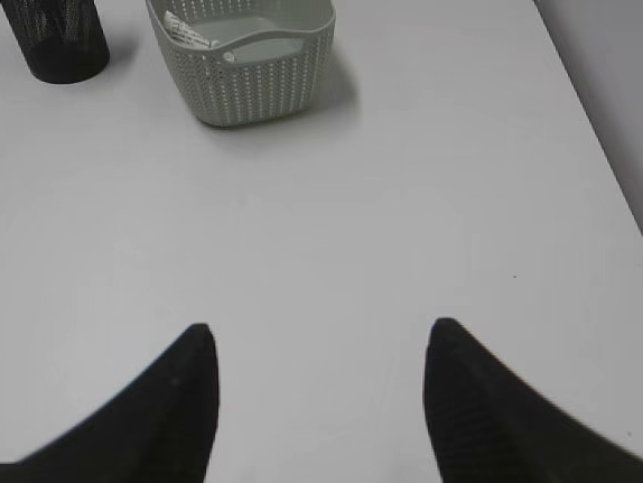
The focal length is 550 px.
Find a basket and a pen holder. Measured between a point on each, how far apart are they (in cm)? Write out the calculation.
Basket: at (254, 95), depth ≈ 46.6 cm
Pen holder: at (57, 33), depth ≈ 50.1 cm
Offset across the image ≈ 19.4 cm
Depth offset = 50.1 − 46.6 = 3.5 cm
Distance = √(offset across the image² + depth offset²) = √(19.4² + 3.5²) = 19.7 cm
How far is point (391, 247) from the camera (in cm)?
42.1
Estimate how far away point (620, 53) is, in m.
0.493
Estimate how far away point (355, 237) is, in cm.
42.7
